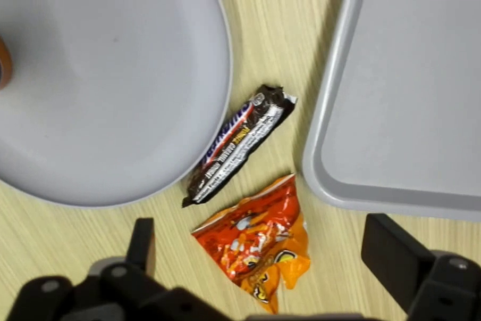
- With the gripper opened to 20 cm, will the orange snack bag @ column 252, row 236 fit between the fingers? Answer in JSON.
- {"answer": true}
